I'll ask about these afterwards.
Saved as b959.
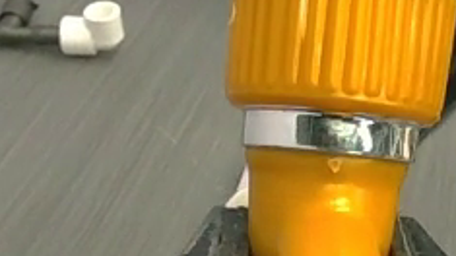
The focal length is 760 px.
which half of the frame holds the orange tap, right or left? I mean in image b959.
Right.
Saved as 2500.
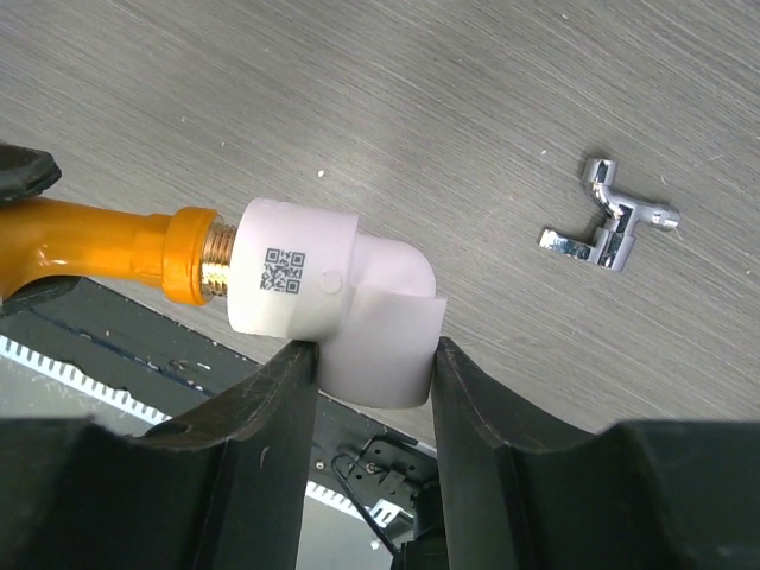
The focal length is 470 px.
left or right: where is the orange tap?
Left.
